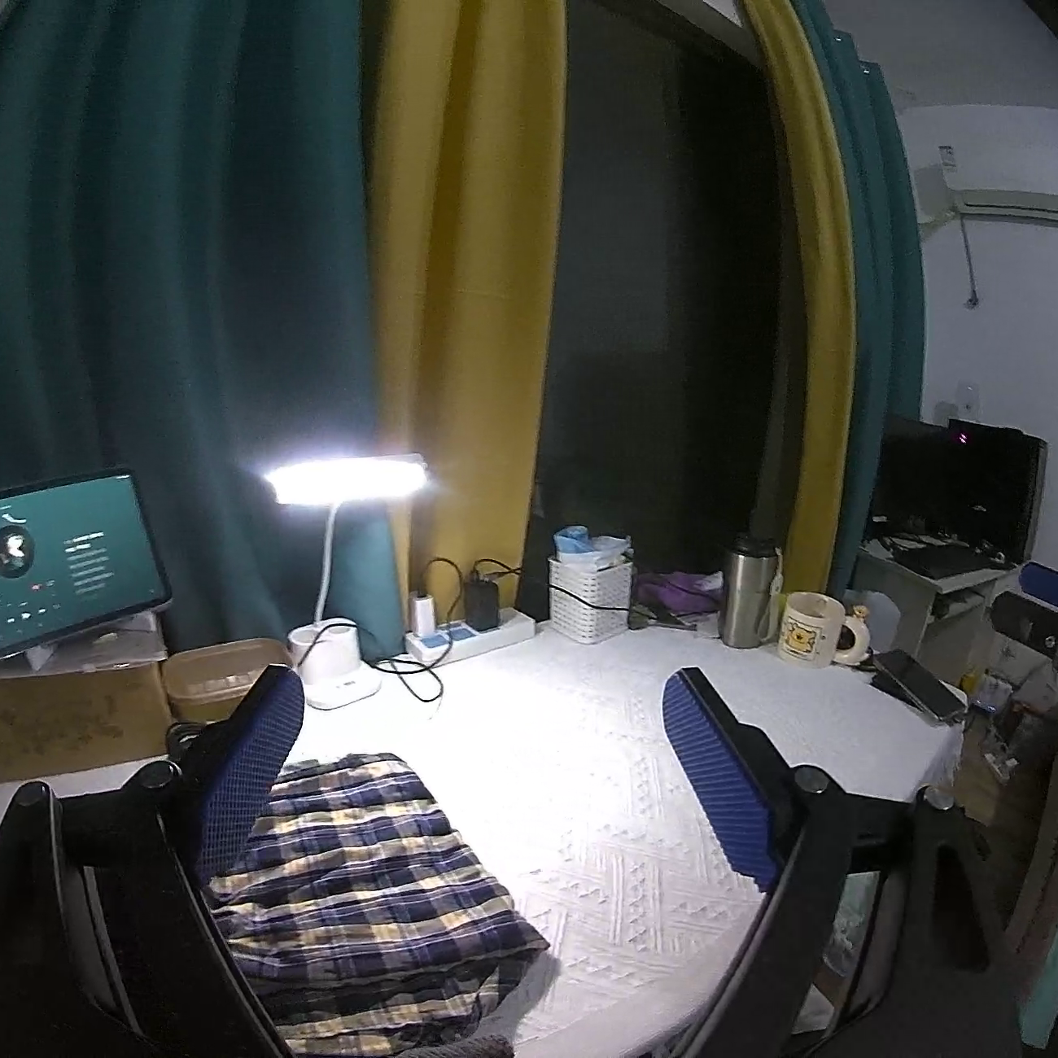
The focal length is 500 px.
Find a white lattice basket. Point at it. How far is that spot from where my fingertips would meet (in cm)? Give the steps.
Where the fingertips would meet: pixel (485, 669), depth ≈ 13.1 cm
White lattice basket: pixel (579, 622), depth ≈ 72.1 cm
Ahead = object depth - fingertip depth = 72.1 - 13.1 = 59.0 cm
Right of the fingertips ≈ 13.9 cm
Down from the fingertips ≈ 8.9 cm
Distance = √(ahead² + right² + down²) = √(59.0² + 13.9² + 8.9²) = 61.3 cm
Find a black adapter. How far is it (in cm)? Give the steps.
Location: (480, 589)
Edges: (481, 574), (481, 631)
Apparent span = 631 - 574 = 57 px
Real span ≈ 8.3 cm
Depth = focal length × real span / apparent span = 500 × 8.3 / 57 = 72.8 cm
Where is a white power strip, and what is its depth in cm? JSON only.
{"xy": [517, 626], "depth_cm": 73.0}
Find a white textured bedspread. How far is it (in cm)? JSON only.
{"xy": [544, 754], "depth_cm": 46.9}
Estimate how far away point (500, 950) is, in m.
0.235
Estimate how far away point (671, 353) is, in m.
0.854
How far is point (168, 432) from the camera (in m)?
0.466
